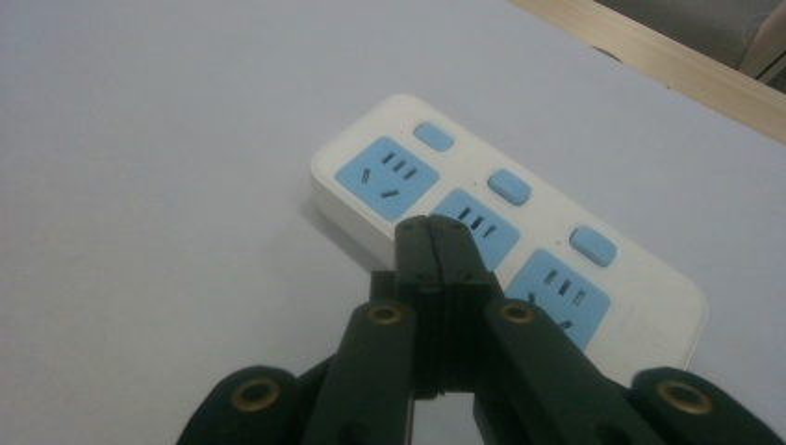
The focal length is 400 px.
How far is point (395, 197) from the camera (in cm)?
17.1
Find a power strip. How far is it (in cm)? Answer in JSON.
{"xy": [405, 167], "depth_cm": 17.9}
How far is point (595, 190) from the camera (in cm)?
22.4
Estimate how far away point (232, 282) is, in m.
0.18
